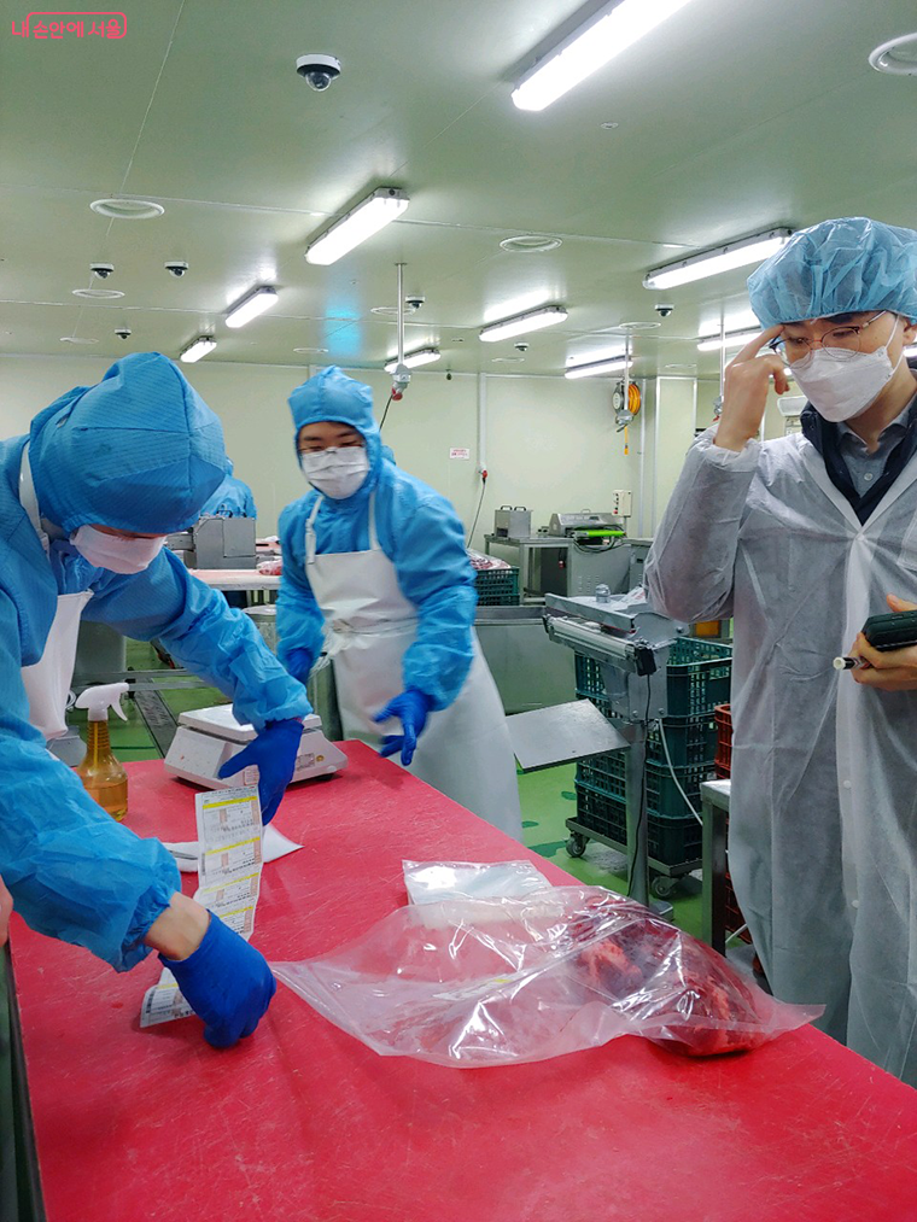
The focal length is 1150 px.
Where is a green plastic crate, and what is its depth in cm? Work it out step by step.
Position in the image: (682, 676)
Endpoints: (576, 679), (731, 674)
Size in the image = √((731 - 576)² + (679 - 674)²) = 155 px
True size ≈ 41.9 cm
Distance = focal length · true size / size in the image = 1150 · 41.9 / 155 = 310.9 cm
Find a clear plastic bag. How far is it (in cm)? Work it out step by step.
Position in the image: (536, 980)
Endpoints: (276, 975), (819, 1010)
Size in the image = √((819 - 276)² + (1010 - 975)²) = 544 px
True size ≈ 66.9 cm
Distance = focal length · true size / size in the image = 1150 · 66.9 / 544 = 141.4 cm
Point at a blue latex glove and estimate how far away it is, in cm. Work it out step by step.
Position in the image: (225, 983)
Endpoints: (210, 913), (240, 1039)
Size in the image = √((240 - 210)² + (1039 - 913)²) = 130 px
True size ≈ 15.4 cm
Distance = focal length · true size / size in the image = 1150 · 15.4 / 130 = 136.2 cm
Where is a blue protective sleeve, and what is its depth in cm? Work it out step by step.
Position in the image: (433, 591)
Endpoints: (419, 481), (448, 707)
Size in the image = √((448 - 419)² + (707 - 481)²) = 228 px
True size ≈ 48.7 cm
Distance = focal length · true size / size in the image = 1150 · 48.7 / 228 = 245.6 cm
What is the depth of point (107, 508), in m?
1.429
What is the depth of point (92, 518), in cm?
143.7
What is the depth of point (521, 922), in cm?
153.8
